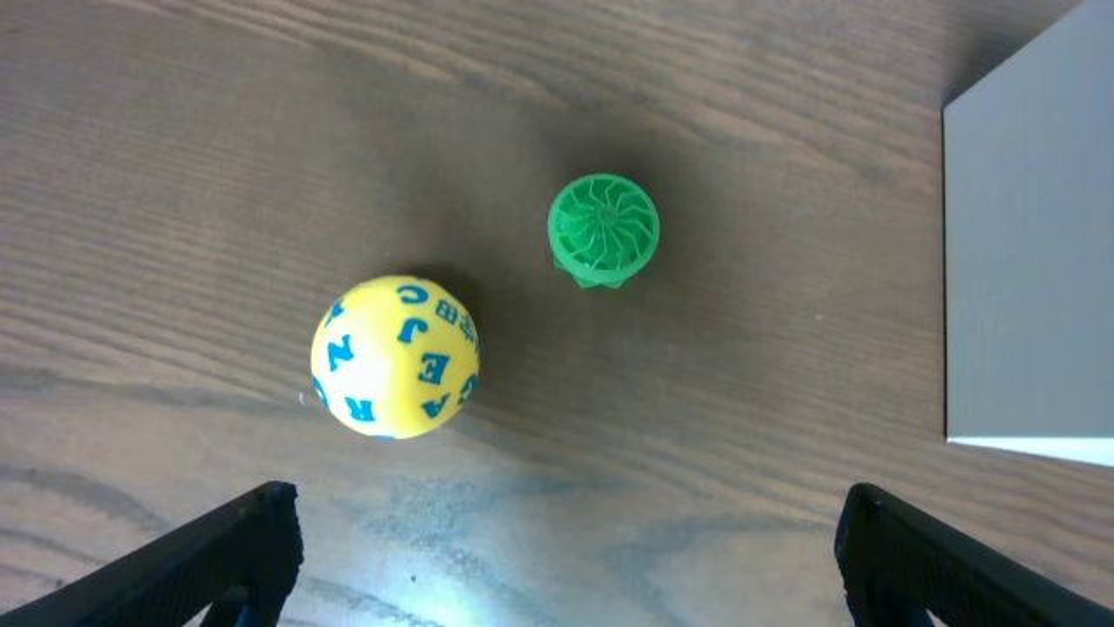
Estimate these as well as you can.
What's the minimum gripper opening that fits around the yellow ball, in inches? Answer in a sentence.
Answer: Side to side, the width of the yellow ball is about 2.4 in.
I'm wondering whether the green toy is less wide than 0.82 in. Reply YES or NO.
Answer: NO.
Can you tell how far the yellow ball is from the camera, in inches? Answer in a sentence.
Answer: Looking through the camera, the yellow ball is about 8.0 in away.
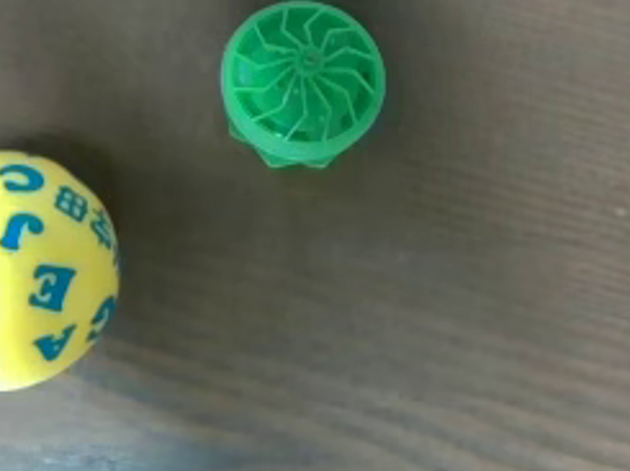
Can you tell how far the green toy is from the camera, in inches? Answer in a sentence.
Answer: Looking through the camera, the green toy is about 10.1 in away.
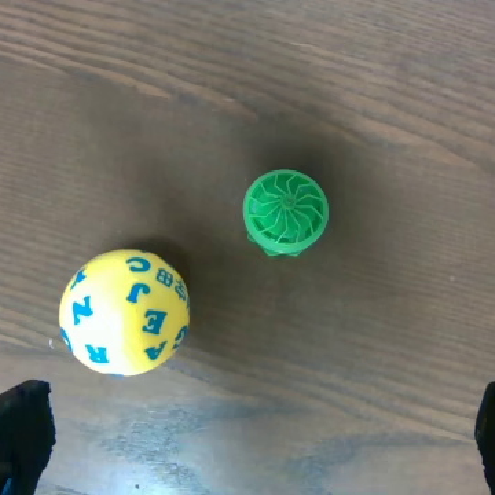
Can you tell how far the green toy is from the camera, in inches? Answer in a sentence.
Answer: Looking through the camera, the green toy is about 10.5 in away.
